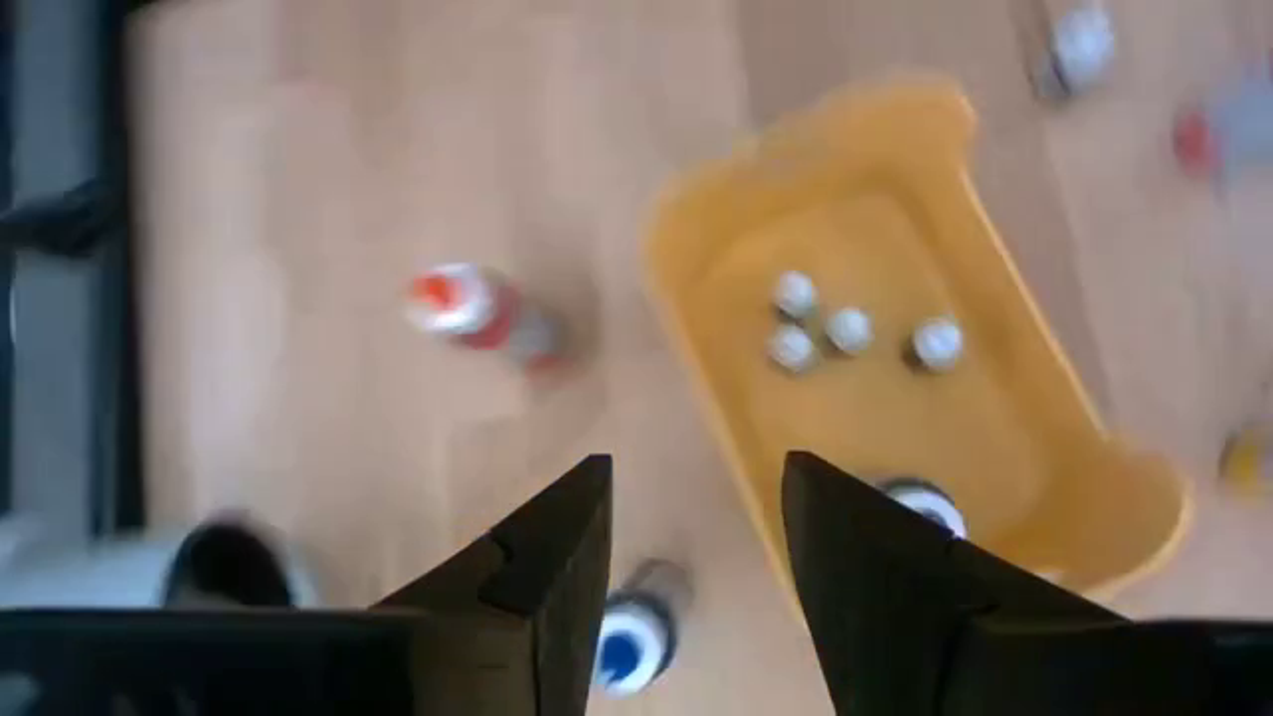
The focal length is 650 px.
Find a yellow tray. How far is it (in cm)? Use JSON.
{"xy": [838, 201], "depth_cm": 32.9}
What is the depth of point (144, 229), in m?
0.401
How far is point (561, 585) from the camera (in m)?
0.064
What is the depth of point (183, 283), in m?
0.391
